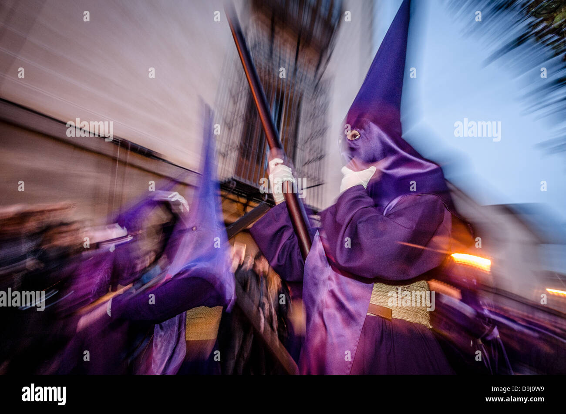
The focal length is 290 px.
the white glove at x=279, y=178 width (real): 0.10 m.
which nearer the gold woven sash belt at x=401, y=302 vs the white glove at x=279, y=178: The gold woven sash belt.
